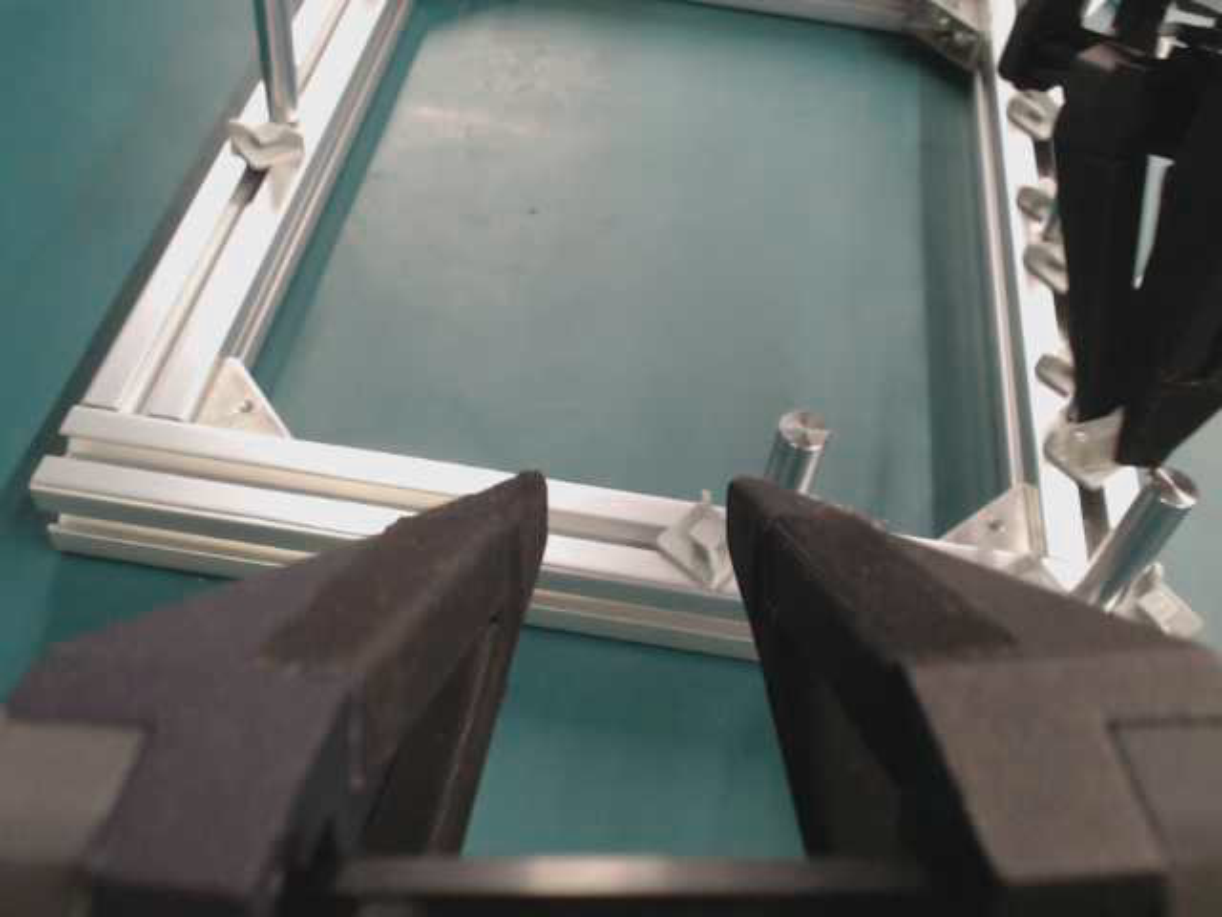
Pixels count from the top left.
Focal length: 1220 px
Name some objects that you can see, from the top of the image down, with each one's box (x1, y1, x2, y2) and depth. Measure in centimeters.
- metal rod: [254, 0, 298, 124], 40.6 cm
- metal rod: [764, 411, 831, 495], 28.7 cm
- metal rod: [1073, 468, 1197, 609], 28.1 cm

